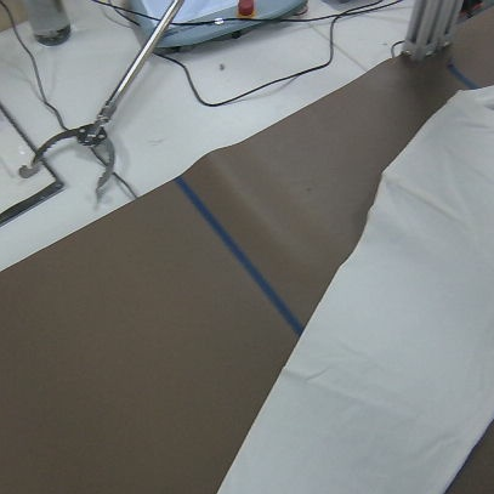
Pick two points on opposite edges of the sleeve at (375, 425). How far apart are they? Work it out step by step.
Physical span ≈ 18.0 cm
Edge pixels: (280, 375), (457, 469)
Span in pixels = √((457 − 280)² + (469 − 375)²) = 200 px
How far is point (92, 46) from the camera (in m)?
1.011
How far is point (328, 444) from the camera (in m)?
0.529
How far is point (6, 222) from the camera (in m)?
0.826
